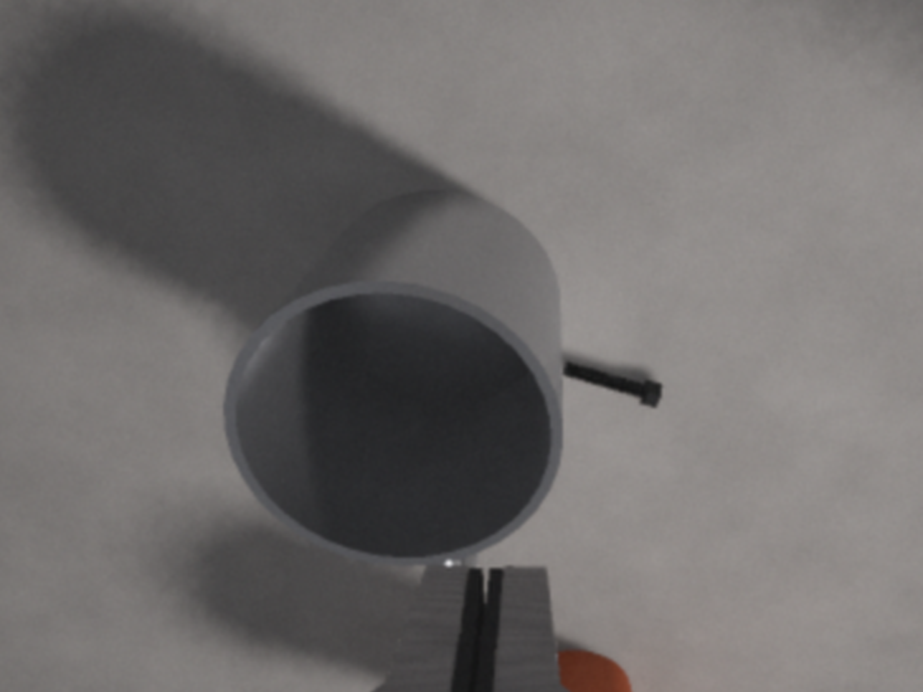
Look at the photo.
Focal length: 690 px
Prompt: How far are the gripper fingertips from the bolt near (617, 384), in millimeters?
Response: 142mm, roughly.

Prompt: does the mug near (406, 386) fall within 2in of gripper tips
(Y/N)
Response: N.

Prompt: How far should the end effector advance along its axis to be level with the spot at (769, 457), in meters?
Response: 0.137m in the pointing direction.

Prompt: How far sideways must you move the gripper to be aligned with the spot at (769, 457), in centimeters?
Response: 9.5cm right.

